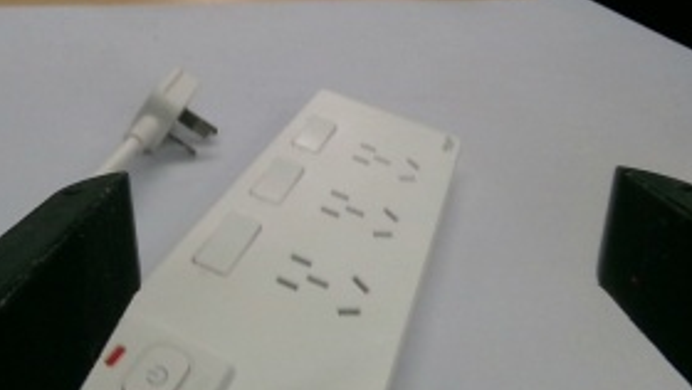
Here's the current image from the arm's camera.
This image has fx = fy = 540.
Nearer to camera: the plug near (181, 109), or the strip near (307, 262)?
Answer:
The strip.
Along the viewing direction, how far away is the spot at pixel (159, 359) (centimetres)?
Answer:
~15.1 centimetres.
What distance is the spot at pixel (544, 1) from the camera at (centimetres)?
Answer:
~65.6 centimetres.
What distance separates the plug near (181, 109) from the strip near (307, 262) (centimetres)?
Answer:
~10.4 centimetres.
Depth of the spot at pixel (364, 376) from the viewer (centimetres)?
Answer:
~16.7 centimetres.
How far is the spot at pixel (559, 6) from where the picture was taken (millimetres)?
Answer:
~659 millimetres.
